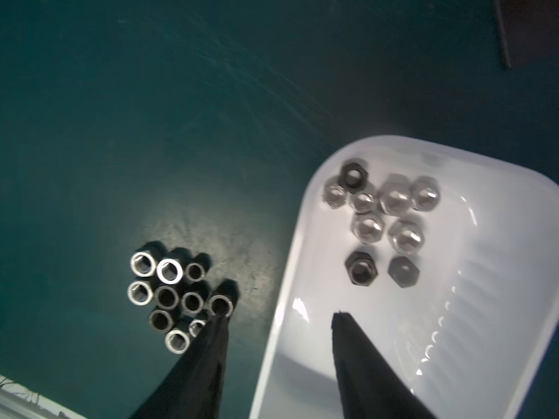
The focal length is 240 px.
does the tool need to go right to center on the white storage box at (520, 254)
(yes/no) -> Yes
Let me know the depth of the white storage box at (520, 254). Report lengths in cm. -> Roughly 17.1 cm
